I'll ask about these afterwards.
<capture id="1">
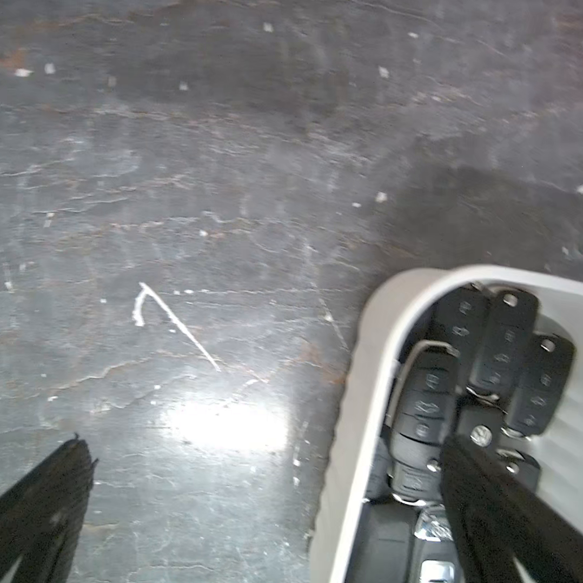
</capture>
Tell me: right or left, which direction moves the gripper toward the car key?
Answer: right
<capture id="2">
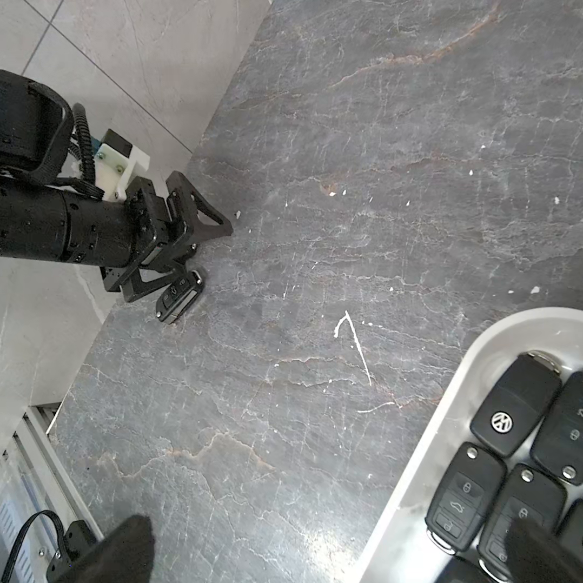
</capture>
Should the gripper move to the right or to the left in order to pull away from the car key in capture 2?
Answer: left
